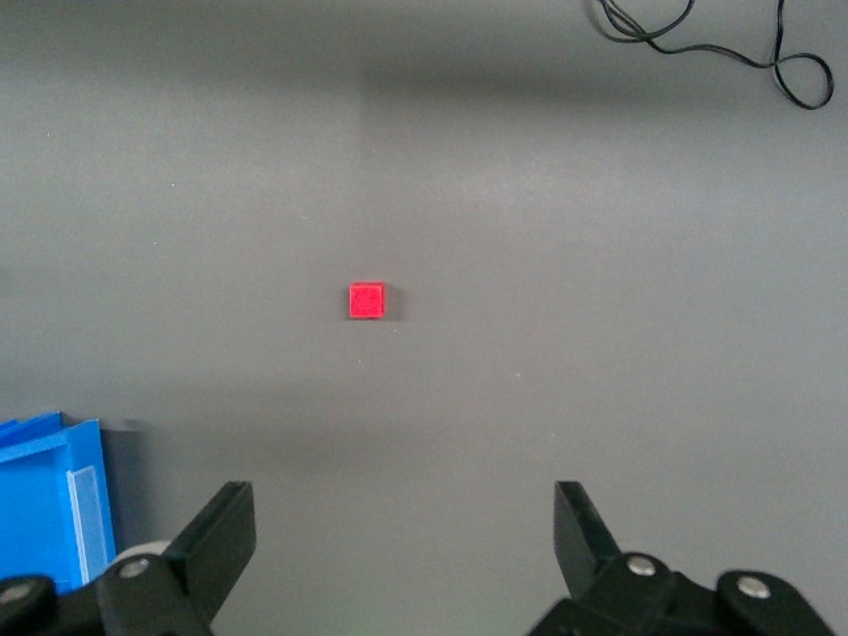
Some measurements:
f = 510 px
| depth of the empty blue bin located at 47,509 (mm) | 630 |
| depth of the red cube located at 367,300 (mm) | 572 |
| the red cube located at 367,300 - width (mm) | 40 |
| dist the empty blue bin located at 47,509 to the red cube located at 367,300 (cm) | 48.4 |
